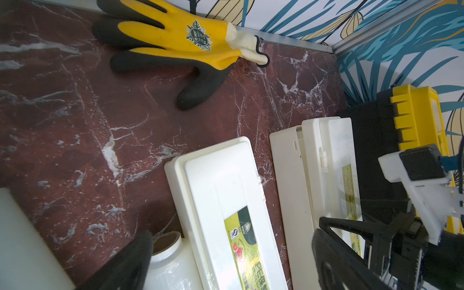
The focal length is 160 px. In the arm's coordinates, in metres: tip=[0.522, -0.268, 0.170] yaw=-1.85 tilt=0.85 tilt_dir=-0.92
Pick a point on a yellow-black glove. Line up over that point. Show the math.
Yellow-black glove: at (181, 43)
Going straight down, the gripper lands at: (192, 215)
Offset right in the image ≈ -0.004 m
Offset up in the image ≈ 0.199 m
Image right, in the arm's axes = (cos(yaw), sin(yaw)) = (cos(-1.85), sin(-1.85)) = (-0.276, -0.961)
Image up, in the arm's axes = (-sin(yaw), cos(yaw)) = (0.961, -0.276)
Move = offset right × image right + offset up × image up = -0.004 × (-0.276, -0.961) + 0.199 × (0.961, -0.276) = (0.192, -0.051) m
Goal = tip + move = (0.522, -0.268) + (0.192, -0.051) = (0.714, -0.319) m
Distance to move = √(0.192² + (-0.051)²) = 0.199 m
Lined up before the move (within 0.02 m)? 0.199 ≥ 0.02, so no
